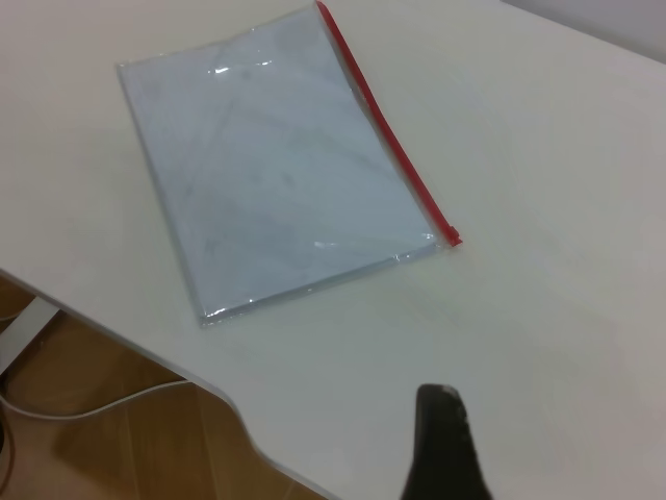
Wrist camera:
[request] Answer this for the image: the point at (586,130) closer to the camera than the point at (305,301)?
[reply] no
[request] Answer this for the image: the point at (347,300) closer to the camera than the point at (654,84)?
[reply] yes
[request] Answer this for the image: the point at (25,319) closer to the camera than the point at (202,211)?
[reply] no
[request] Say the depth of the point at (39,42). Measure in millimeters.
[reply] 671 millimeters
